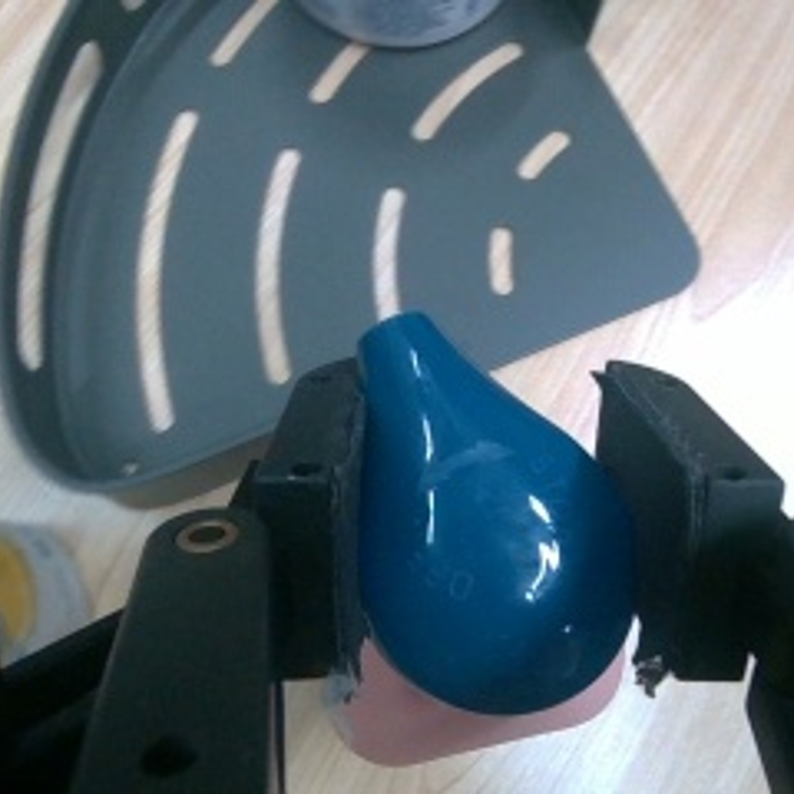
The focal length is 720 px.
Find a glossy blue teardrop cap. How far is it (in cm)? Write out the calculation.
Position in the image: (494, 544)
Edges: (496, 382), (496, 712)
Span in the image = 712 − 382 = 330 px
Real span ≈ 4.4 cm
Distance from the camera = focal length × real span ÷ span in the image = 720 × 4.4 ÷ 330 = 9.6 cm
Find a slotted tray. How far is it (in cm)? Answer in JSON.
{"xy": [200, 282], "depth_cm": 24.1}
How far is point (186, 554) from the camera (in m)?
0.070
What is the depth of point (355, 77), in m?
0.262
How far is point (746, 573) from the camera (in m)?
0.077
